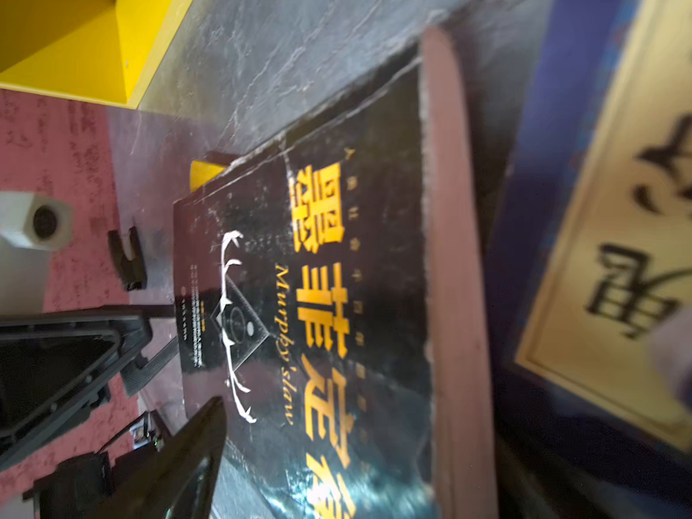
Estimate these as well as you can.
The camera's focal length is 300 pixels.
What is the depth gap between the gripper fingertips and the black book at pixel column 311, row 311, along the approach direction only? About 0.016 m along the axis.
